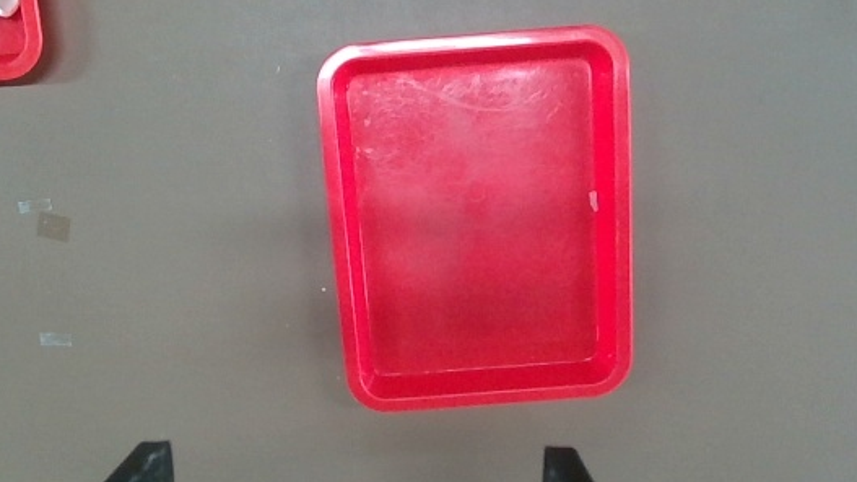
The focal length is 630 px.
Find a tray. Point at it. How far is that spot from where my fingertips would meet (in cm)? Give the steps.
Where the fingertips would meet: at (364, 460), depth ≈ 16.4 cm
Tray: at (475, 150), depth ≈ 56.9 cm
Forward = object depth − fingertip depth = 56.9 − 16.4 = 40.5 cm
Right of the fingertips ≈ 7.4 cm
Down from the fingertips ≈ -13.2 cm
Distance = √(forward² + right² + down²) = √(40.5² + 7.4² + (-13.2)²) = 43.2 cm
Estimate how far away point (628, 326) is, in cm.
57.9
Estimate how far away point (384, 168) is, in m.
0.573
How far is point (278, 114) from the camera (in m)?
0.564
